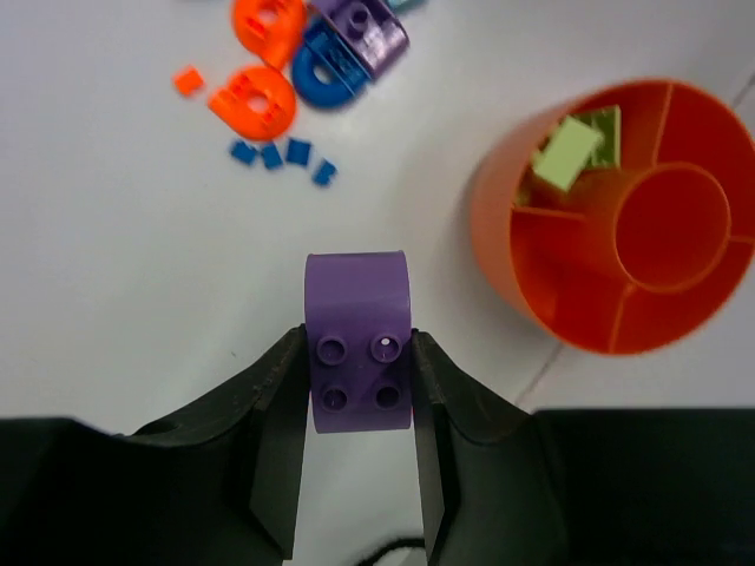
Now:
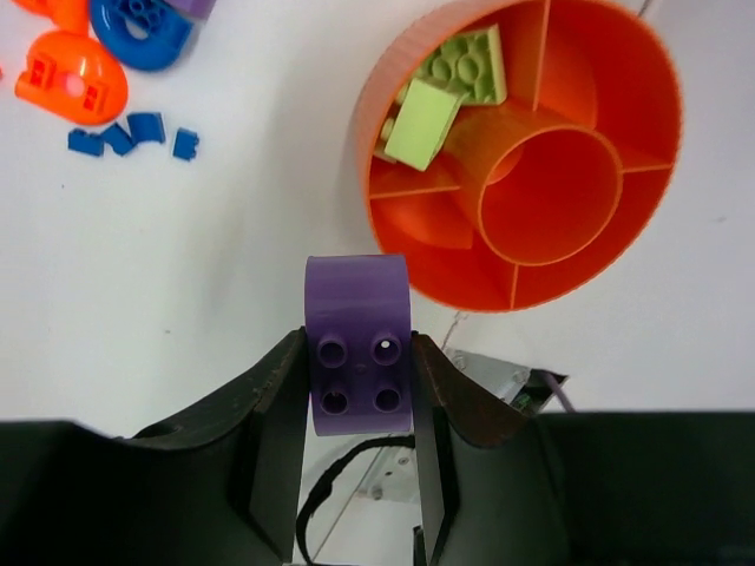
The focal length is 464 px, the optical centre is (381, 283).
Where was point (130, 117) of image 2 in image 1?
[287, 141]
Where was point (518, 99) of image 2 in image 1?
[631, 165]
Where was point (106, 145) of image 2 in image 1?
[259, 159]
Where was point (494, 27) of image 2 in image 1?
[617, 107]
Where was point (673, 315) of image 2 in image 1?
hidden
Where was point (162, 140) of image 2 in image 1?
[305, 166]
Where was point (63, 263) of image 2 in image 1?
[170, 257]
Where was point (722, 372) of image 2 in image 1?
out of view
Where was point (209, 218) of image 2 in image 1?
[318, 244]
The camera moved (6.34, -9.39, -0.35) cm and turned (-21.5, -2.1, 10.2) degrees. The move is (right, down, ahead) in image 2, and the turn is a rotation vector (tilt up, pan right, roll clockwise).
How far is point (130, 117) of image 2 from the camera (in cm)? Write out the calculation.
Match in image 1: (287, 141)
Lens distortion: small
Corrected for the turn = (287, 141) rotated by (21.5, 2.1, -10.2) degrees = (241, -59)
Parallax in y = -59 − 117 = -176 px
Pixels from centre = -59 − 283 = -342 px
Depth = (focal length × move down − pixels from centre × move ahead) ÷ parallax = (464 × (-9.39) − (-342) × (-0.35)) ÷ (-176) = (-4356.96 − 119.7) ÷ (-176) = -4476.66 ÷ (-176) = 25.4 cm
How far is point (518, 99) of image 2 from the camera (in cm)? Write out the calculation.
Match in image 1: (631, 165)
Lens distortion: small
Corrected for the turn = (631, 165) rotated by (21.5, 2.1, -10.2) degrees = (663, -117)
Parallax in y = -117 − 99 = -216 px
Pixels from centre = -117 − 283 = -400 px
Depth = (focal length × move down − pixels from centre × move ahead) ÷ parallax = (464 × (-9.39) − (-400) × (-0.35)) ÷ (-216) = (-4356.96 − 140) ÷ (-216) = -4496.96 ÷ (-216) = 20.8 cm
